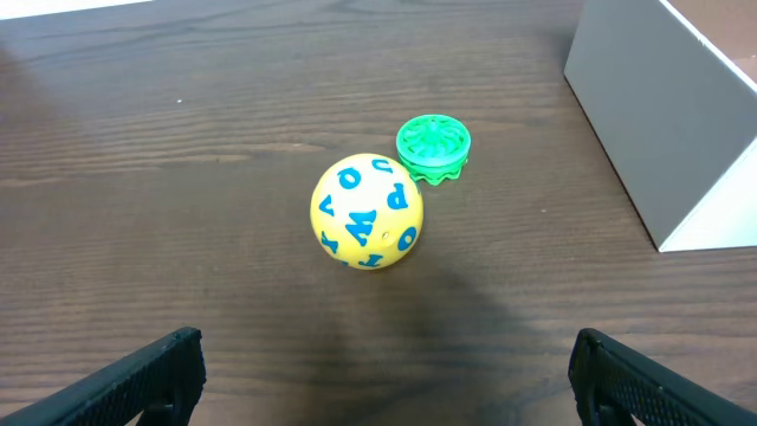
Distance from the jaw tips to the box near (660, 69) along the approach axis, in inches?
6.1 in
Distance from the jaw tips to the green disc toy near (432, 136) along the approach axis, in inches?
7.8 in
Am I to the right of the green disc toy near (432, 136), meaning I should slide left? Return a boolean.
false
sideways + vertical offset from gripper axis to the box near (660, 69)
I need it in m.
right by 0.155 m / up by 0.052 m
